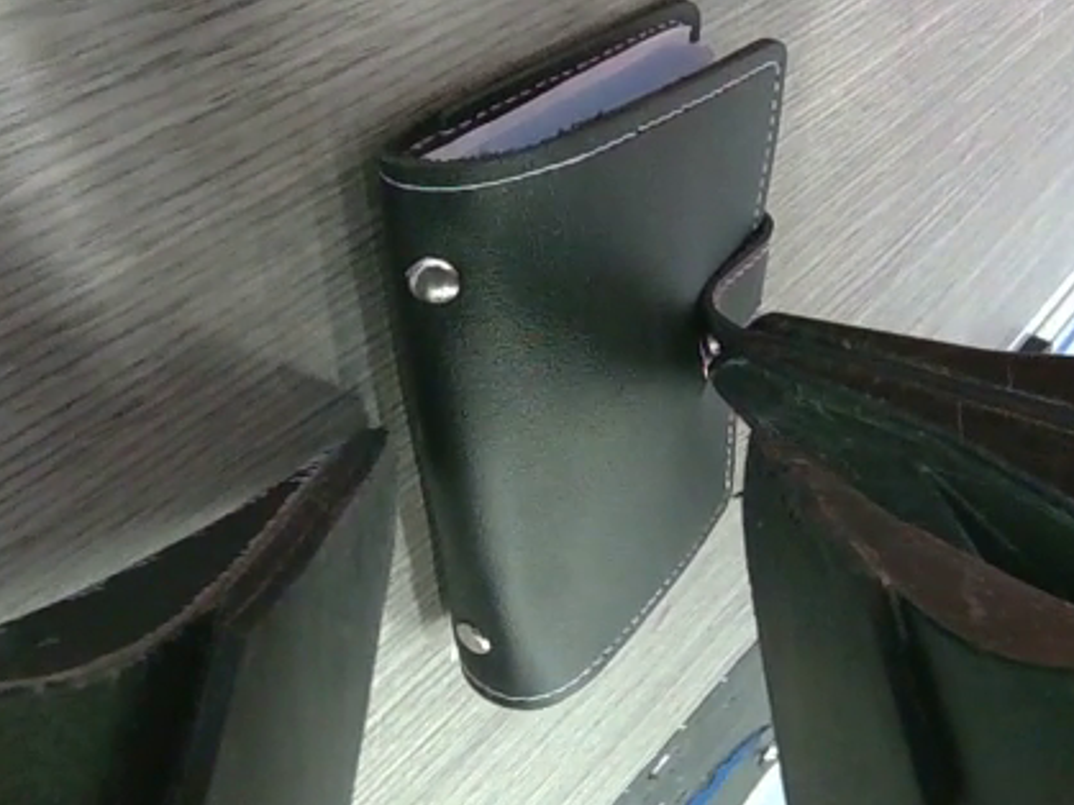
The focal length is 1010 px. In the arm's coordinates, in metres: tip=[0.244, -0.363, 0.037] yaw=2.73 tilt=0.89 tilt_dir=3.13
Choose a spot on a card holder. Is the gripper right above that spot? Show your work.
Card holder: at (552, 255)
Spot straight below the gripper: (538, 432)
Gap right in the image ≈ 0.002 m
Gap up in the image ≈ 0.029 m
Image right, in the arm's axes = (cos(yaw), sin(yaw)) = (cos(2.73), sin(2.73)) = (-0.916, 0.400)
Image up, in the arm's axes = (-sin(yaw), cos(yaw)) = (-0.400, -0.916)
Move = gap right * image right + gap up * image up = 0.002 * (-0.916, 0.400) + 0.029 * (-0.400, -0.916) = (-0.013, -0.026) m
New position = tip + move = (0.244, -0.363) + (-0.013, -0.026) = (0.231, -0.389) m
Length of the move = sqrt((-0.013)^2 + (-0.026)^2) = 0.029 m
Lined up (within 0.02 m)? 0.029 >= 0.02, so no
